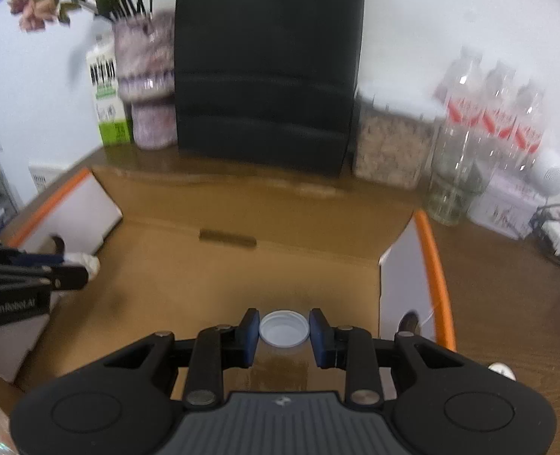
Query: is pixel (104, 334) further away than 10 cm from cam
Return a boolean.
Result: True
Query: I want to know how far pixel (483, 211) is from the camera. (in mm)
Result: 302
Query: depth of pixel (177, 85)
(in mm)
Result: 350
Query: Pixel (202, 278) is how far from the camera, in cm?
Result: 23.3
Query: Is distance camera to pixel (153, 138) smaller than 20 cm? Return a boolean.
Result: False
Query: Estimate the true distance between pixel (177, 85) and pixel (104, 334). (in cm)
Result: 33.7
